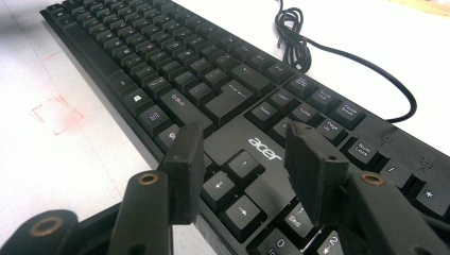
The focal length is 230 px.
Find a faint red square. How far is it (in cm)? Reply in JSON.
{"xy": [59, 117], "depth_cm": 18.5}
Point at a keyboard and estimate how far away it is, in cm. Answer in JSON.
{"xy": [178, 74], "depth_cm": 18.4}
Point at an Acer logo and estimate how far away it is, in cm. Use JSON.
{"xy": [267, 152], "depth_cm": 14.0}
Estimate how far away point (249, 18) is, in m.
0.281
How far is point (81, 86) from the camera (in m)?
0.208
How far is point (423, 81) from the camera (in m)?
0.207
